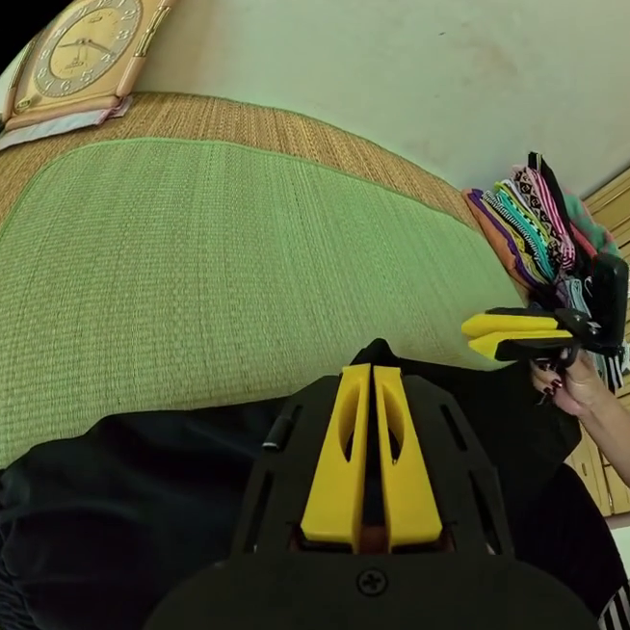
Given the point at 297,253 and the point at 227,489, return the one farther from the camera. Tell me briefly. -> Looks like the point at 297,253.
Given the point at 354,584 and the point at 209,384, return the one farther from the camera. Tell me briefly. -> Looks like the point at 209,384.
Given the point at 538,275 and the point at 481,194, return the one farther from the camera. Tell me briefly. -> Looks like the point at 481,194.
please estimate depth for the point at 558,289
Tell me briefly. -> 74.4 centimetres.
